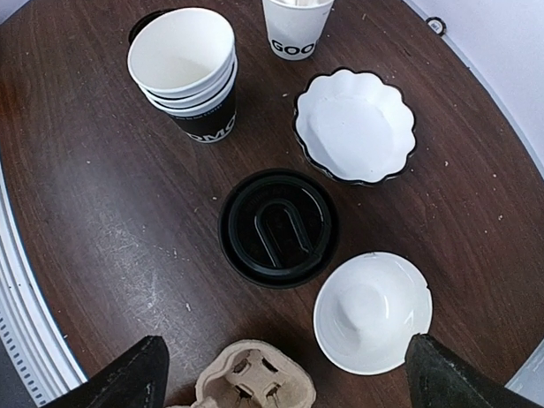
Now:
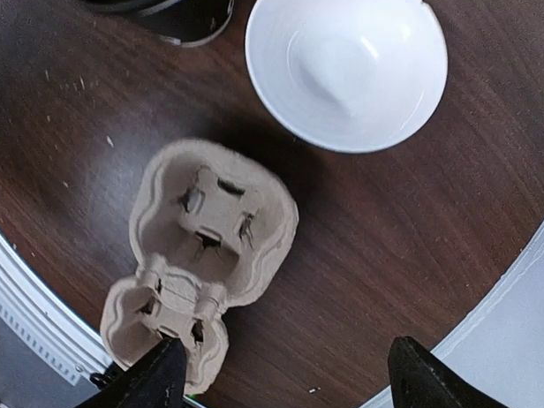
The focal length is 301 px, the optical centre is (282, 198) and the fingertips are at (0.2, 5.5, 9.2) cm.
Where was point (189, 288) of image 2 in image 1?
out of view
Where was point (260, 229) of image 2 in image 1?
[285, 397]
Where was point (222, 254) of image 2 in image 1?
[250, 404]
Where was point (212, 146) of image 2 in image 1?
[267, 345]
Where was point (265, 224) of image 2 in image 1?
[290, 396]
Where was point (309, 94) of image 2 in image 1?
[339, 323]
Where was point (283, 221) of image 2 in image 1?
[305, 399]
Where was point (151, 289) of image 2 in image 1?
out of view
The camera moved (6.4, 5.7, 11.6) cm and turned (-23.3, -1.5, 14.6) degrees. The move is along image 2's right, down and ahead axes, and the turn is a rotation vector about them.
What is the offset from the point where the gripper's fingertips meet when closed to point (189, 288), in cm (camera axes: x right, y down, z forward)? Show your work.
In image 1: out of view, so can't triangulate
Depth by eye ≈ 19.6 cm
Right of the camera ≈ -6.5 cm
Down from the camera ≈ 6.3 cm
From the fingertips = (right, down, depth) − fingertips = (-6.5, 6.3, 19.6) − (0.2, 5.5, 9.2) = (-6.7, 0.8, 10.4) cm
Would the fingertips close on that exact spot? no
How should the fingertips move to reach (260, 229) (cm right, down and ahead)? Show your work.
In image 1: (285, 397)
Lens distortion: too large to triangulate
Depth by eye ≈ 20.6 cm
Right of the camera = (x − centre x) × depth / focal length = (260 − 282) × 20.6 / 301 = -1.5 cm
Down from the camera = (y − centre y) × depth / focal length = (229 − 198) × 20.6 / 301 = 2.1 cm
From the fingertips = (right, down, depth) − fingertips = (-1.5, 2.1, 20.6) − (0.2, 5.5, 9.2) = (-1.7, -3.4, 11.4) cm
Would the fingertips close on that exact spot? no
